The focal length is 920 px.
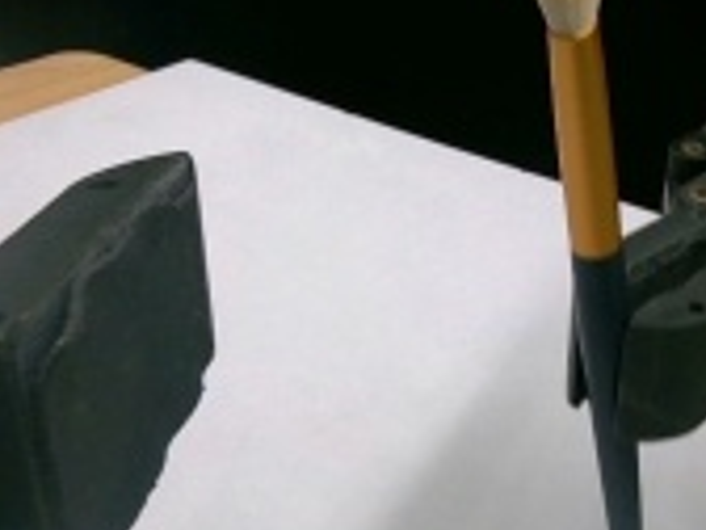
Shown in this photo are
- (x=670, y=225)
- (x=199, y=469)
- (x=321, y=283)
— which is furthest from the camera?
(x=321, y=283)

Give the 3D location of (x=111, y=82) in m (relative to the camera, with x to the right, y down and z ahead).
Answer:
(-0.162, -0.125, 0.648)

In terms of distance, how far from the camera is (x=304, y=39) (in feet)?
3.950

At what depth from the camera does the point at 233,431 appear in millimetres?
335

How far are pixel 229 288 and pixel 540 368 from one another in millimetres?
141

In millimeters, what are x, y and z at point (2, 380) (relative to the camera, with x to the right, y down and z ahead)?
(-27, 9, 76)

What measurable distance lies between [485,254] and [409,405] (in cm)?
13.5

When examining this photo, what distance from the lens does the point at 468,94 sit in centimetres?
108.4

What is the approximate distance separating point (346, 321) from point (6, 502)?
1.065 feet

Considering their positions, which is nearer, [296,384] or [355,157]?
[296,384]

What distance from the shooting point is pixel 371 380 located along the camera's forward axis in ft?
1.208

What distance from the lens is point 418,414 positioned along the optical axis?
354 mm

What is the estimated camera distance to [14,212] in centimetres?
45.0

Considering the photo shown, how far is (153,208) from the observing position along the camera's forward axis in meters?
0.096

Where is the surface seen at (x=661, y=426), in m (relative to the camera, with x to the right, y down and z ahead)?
(0.049, 0.026, 0.140)

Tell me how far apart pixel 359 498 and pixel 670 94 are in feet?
2.508

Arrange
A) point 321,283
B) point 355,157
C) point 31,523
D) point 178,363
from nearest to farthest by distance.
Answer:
point 31,523, point 178,363, point 321,283, point 355,157

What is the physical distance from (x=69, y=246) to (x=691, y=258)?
11.1 centimetres

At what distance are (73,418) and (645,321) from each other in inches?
3.42

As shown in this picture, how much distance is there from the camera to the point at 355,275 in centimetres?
43.6

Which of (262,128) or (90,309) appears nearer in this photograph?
(90,309)

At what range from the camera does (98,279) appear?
0.279 ft
